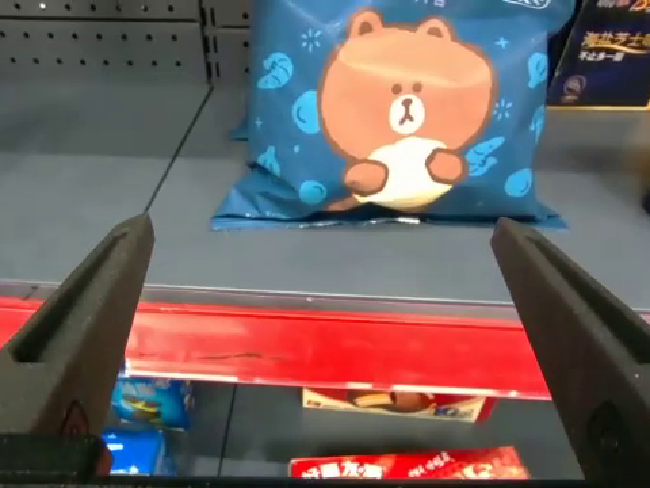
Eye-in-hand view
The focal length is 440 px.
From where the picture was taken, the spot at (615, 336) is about 8.7 centimeters away.
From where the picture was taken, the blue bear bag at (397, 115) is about 24.6 centimeters away.
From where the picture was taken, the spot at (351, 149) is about 24.9 centimeters away.
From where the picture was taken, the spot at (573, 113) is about 43.2 centimeters away.
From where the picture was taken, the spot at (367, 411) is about 63.9 centimeters away.
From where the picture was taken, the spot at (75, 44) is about 42.1 centimeters away.
